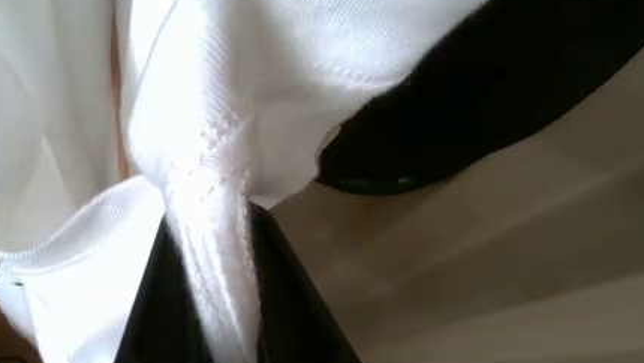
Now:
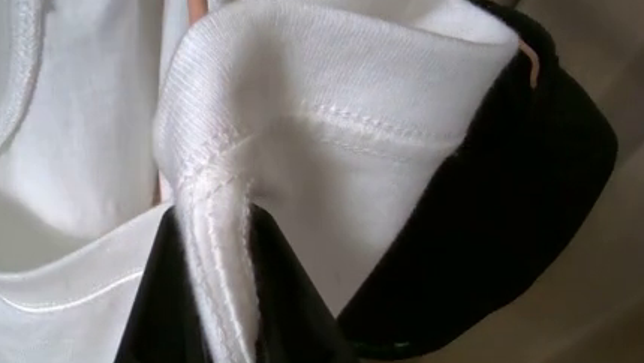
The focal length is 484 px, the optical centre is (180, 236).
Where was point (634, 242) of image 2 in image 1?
out of view
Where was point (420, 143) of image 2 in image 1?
moved
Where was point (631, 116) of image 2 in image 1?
out of view
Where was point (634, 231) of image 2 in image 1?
out of view
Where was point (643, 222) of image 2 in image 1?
out of view
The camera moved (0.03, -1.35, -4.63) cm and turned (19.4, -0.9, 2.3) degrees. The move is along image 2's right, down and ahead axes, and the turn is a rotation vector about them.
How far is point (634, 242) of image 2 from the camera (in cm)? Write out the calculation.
Match in image 1: out of view, so can't triangulate
Estimated depth ≈ 49.0 cm
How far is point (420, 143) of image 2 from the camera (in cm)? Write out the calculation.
Match in image 1: it moved, so can't triangulate
Estimated depth ≈ 14.1 cm
